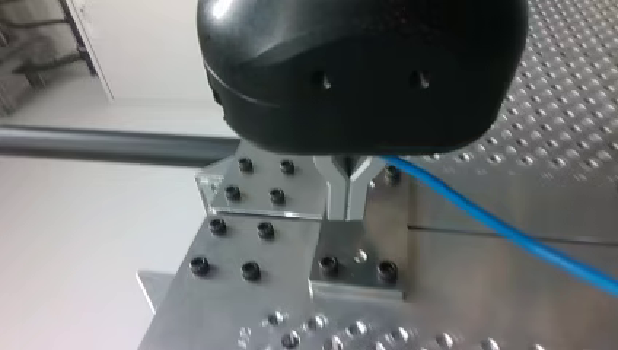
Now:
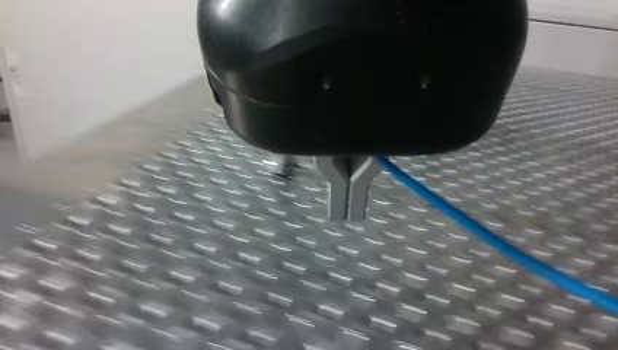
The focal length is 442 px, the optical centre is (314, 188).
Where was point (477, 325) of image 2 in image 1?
[558, 106]
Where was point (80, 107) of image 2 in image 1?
[152, 36]
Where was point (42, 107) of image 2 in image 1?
[118, 42]
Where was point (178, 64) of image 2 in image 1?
out of view
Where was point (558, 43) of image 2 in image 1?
out of view
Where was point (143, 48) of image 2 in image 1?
out of view
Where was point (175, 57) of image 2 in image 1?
out of view
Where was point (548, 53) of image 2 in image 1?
out of view
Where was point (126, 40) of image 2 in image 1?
out of view
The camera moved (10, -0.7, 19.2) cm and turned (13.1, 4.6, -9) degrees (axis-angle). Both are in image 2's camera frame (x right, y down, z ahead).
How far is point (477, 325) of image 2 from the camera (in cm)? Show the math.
In image 1: (558, 106)
Lens distortion: small
With the camera's turn undone = (558, 106) rotated by (-13.1, -4.6, 9) degrees = (514, 243)
Parallax in y = 243 - 325 = -82 px
Pixels from centre = 243 - 188 = 55 px
Depth = (focal length * move down - pixels from centre * move ahead) / parallax = (442 * (-0.7) - 55 * 19.2) / (-82) = (-309.4 - 1056) / (-82) = -1365.4 / (-82) = 16.7 cm
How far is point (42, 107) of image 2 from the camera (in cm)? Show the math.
In image 1: (118, 42)
Lens distortion: small
With the camera's turn undone = (118, 42) rotated by (-13.1, -4.6, 9) degrees = (104, 114)
Parallax in x = 104 - 42 = 62 px
Pixels from centre = 104 - 314 = -210 px
Depth = (focal length * move right - pixels from centre * move ahead) / parallax = (442 * 10 - (-210) * 19.2) / 62 = (4420 - (-4032)) / 62 = 8452 / 62 = 136.3 cm
